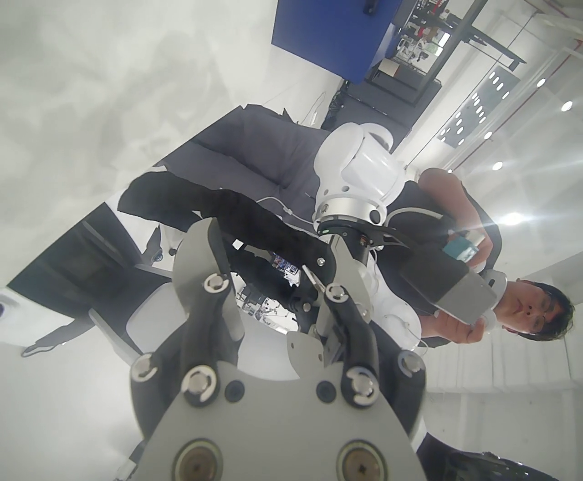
- Guess how far point (x=457, y=425) is from the lens. I need it in cm. Leave out the unit.
= 403.7
- what's the real distance point (x=202, y=108) to point (x=155, y=43)
I need it in cm. Leave out the unit.
= 12.4
- What's the depth of point (x=418, y=57) in this frame? I need it in cm. Leave out the unit.
= 404.9
- Depth check: is point (x=202, y=108) in front of point (x=178, y=45) from the camera's point of view? True or false?
= false
- Check which of point (x=328, y=296) and point (x=257, y=17) is farther from the camera.
= point (x=257, y=17)
